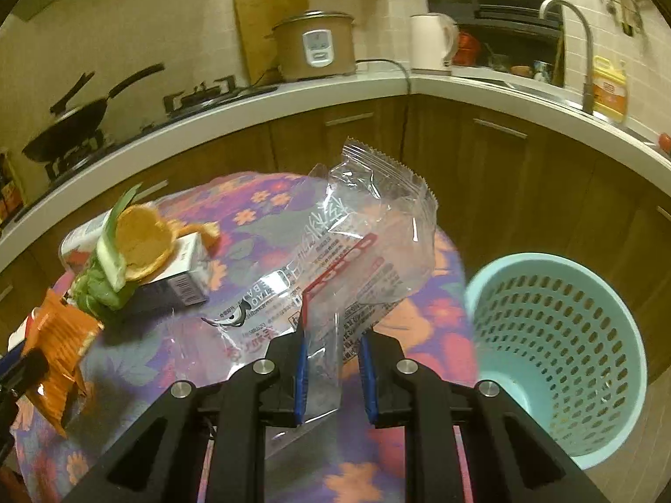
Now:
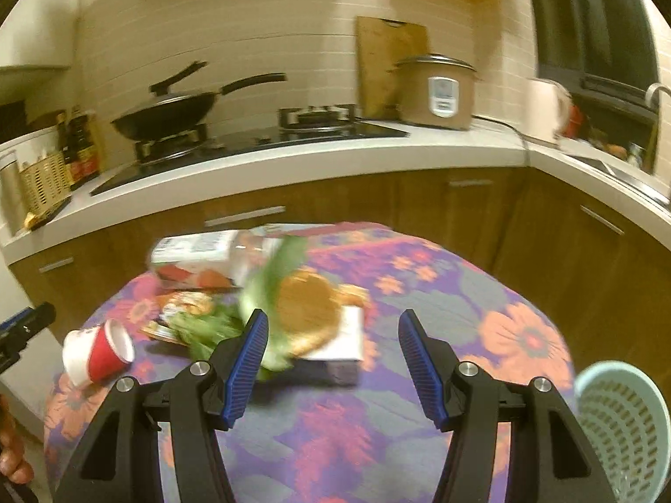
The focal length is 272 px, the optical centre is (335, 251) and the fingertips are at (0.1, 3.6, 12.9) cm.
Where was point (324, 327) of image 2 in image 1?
[162, 253]
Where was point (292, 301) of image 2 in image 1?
[129, 237]
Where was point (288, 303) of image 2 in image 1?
[126, 239]
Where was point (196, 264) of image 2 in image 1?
[90, 243]
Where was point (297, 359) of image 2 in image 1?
[144, 285]
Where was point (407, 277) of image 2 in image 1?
[262, 206]
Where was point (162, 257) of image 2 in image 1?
[67, 247]
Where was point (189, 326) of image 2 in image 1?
[75, 289]
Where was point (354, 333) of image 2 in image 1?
[188, 253]
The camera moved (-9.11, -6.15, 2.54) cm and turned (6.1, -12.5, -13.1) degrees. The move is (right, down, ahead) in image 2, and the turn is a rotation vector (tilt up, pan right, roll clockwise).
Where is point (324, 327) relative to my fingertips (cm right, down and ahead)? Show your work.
Same point in image 1: (162, 253)
Lens distortion: too large to triangulate
Depth by eye ≈ 18.9 cm
Right of the camera ≈ -0.8 cm
Down from the camera ≈ 5.5 cm
Offset = (right, down, depth) - fingertips = (-0.8, 5.5, 18.9) - (0.1, 3.6, 12.9) = (-0.9, 1.9, 6.0) cm
Would the fingertips close on that exact spot? no
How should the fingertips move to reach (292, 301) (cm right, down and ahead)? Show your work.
Same point in image 1: (129, 237)
Lens distortion: too large to triangulate
Depth by eye ≈ 17.3 cm
Right of the camera = (x - centre x) × depth / focal length = (292 - 335) × 17.3 / 272 = -2.7 cm
Down from the camera = (y - centre y) × depth / focal length = (301 - 251) × 17.3 / 272 = 3.2 cm
Offset = (right, down, depth) - fingertips = (-2.7, 3.2, 17.3) - (0.1, 3.6, 12.9) = (-2.8, -0.4, 4.4) cm
Would the fingertips close on that exact spot? no
